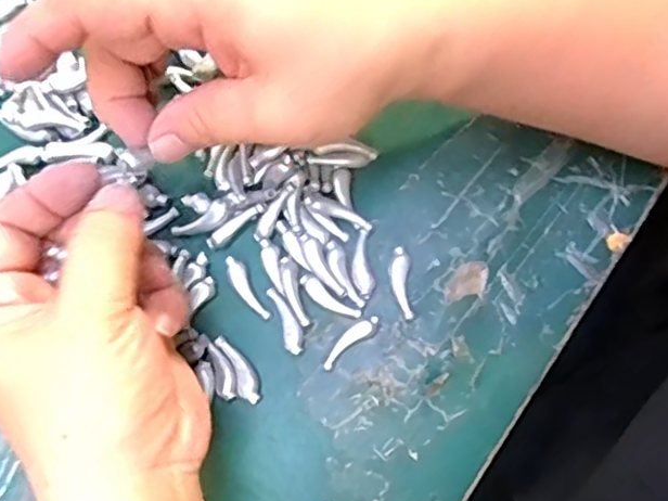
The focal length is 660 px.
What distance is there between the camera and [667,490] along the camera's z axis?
19.2 centimetres

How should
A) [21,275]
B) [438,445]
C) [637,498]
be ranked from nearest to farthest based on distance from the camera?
[637,498] → [21,275] → [438,445]

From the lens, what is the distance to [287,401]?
276mm

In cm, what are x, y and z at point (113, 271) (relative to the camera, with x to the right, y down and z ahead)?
(-6.9, 0.7, 21.8)

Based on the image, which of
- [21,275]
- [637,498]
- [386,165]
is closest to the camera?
[637,498]

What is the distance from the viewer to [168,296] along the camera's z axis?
248mm

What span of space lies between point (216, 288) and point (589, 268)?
161 millimetres

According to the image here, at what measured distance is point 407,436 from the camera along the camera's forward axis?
26.8 cm

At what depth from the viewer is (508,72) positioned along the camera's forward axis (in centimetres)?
23.0

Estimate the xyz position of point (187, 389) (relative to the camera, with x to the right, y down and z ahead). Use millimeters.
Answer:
(-51, 50, 237)

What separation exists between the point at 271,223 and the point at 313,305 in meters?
0.04

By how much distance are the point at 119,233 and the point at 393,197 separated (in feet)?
0.39

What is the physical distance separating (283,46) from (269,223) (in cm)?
9.4

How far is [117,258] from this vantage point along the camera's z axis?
22.1 cm

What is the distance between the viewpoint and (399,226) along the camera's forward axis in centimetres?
28.9

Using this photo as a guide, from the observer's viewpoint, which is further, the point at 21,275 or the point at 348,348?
the point at 348,348

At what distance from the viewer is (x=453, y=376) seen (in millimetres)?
271

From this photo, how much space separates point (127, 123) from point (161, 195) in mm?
54

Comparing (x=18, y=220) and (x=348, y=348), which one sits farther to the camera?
(x=348, y=348)

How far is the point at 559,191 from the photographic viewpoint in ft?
0.94

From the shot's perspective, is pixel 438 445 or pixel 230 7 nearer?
pixel 230 7

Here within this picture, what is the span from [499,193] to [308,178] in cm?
8.4

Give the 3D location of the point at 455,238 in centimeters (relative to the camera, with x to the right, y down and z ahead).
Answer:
(5.4, -0.5, 28.4)
